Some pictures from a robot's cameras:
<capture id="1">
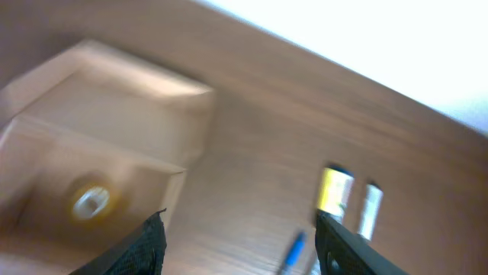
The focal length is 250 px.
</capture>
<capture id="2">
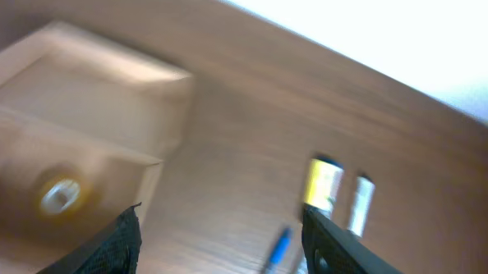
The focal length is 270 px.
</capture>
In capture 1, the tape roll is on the left.
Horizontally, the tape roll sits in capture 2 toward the left.
